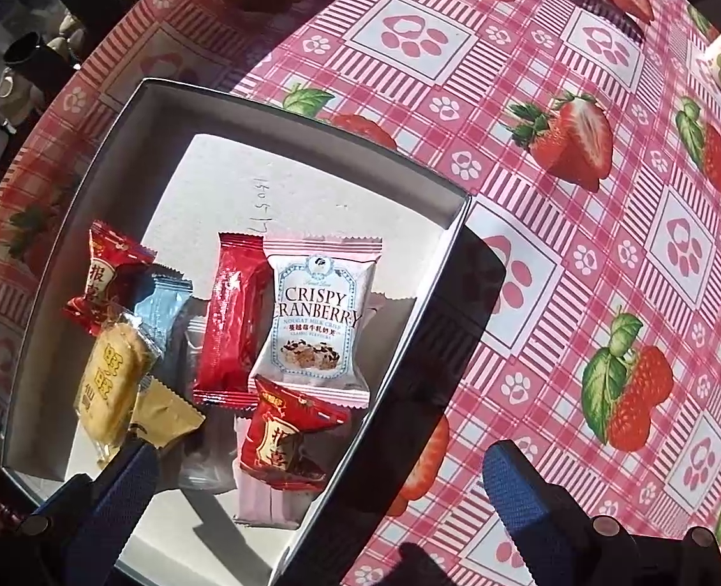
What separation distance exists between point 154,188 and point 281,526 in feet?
0.802

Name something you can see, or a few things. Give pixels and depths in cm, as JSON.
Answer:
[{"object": "long red foil bar", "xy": [231, 321], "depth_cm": 20.6}, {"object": "desk", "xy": [603, 225], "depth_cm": 25.1}, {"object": "white crimped-edge cranberry nougat packet", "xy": [319, 324], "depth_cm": 19.2}]

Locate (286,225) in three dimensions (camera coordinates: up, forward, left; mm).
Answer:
(42, 238, 45)

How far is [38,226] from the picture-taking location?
217mm

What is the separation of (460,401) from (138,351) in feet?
0.656

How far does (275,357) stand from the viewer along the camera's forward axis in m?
0.193

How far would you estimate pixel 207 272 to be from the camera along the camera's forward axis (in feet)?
0.767

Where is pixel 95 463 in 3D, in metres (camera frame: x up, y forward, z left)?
(-0.121, 0.215, 0.188)

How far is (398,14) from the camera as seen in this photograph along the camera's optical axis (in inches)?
10.11

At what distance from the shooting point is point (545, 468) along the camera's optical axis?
0.236 m

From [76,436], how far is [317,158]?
10.31 inches

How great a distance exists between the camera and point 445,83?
0.253m

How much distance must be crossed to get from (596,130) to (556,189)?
76 mm

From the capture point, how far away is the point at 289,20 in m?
0.256

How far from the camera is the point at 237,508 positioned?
22.1cm
